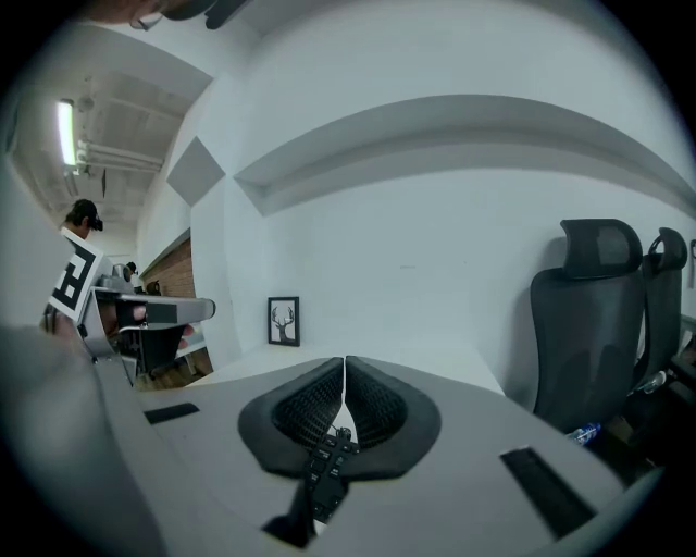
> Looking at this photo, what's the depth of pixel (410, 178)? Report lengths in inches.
18.0
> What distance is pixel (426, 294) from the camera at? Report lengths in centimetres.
47.2
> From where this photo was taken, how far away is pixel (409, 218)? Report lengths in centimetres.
47.4
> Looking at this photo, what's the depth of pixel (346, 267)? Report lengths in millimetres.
560
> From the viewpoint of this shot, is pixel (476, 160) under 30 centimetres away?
no
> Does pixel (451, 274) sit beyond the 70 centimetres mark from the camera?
no
